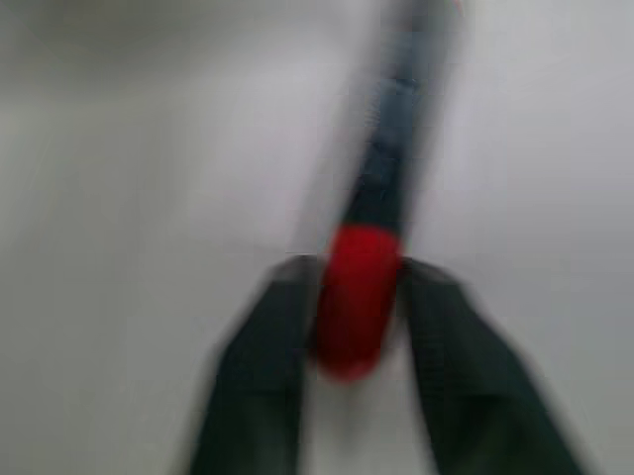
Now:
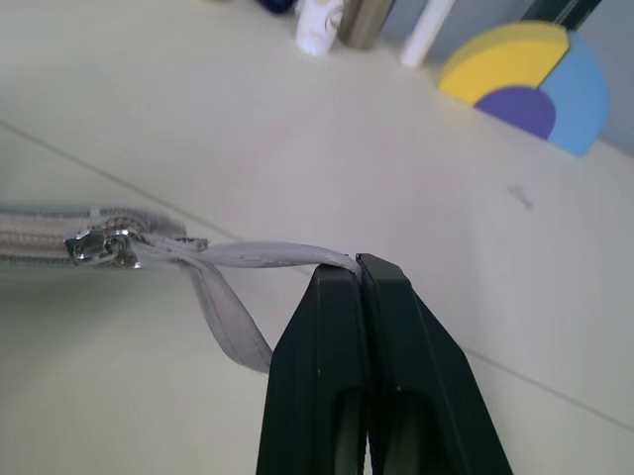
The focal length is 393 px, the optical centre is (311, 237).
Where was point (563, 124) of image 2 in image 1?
out of view
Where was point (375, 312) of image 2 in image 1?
on the gripper
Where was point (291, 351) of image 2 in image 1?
on the gripper
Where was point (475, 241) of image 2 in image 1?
out of view
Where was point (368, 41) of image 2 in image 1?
out of view
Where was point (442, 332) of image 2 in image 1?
on the gripper
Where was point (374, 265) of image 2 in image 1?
on the gripper
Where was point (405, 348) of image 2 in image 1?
on the gripper
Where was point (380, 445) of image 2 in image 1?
on the gripper
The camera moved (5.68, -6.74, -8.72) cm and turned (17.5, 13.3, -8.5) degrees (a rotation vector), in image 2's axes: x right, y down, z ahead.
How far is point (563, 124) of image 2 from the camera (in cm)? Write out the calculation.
Match in image 1: out of view, so can't triangulate
Estimated depth ≈ 50.7 cm
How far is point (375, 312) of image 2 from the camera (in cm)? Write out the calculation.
Match in image 1: it moves with the camera, so can't triangulate
Estimated depth ≈ 7.1 cm
